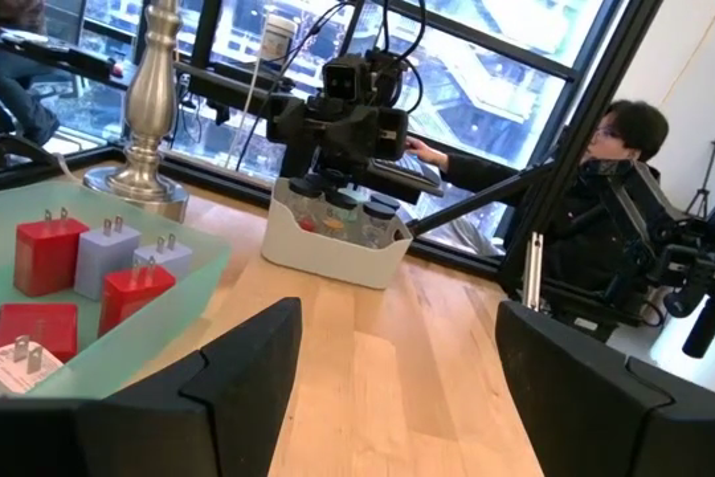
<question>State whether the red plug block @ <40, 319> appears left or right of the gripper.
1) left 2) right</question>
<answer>1</answer>
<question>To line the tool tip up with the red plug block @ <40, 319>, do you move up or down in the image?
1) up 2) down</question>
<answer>2</answer>
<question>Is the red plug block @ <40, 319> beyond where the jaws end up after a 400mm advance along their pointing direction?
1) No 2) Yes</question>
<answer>1</answer>
